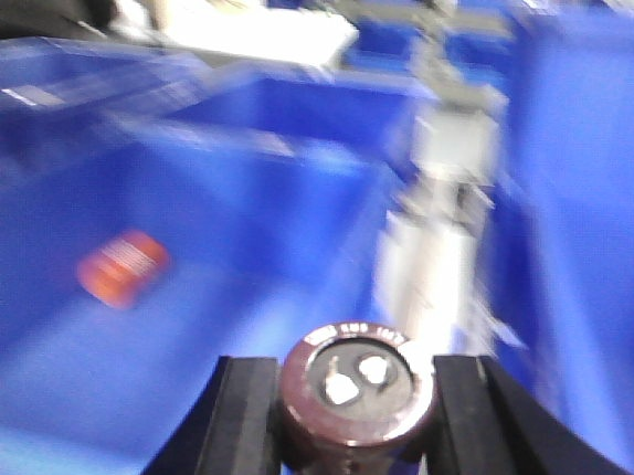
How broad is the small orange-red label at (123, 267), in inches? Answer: 2.4 in
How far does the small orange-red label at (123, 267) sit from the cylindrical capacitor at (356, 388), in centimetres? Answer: 55.2 cm
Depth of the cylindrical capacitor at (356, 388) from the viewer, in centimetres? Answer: 10.0 cm
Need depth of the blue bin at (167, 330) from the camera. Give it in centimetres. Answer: 55.6 cm
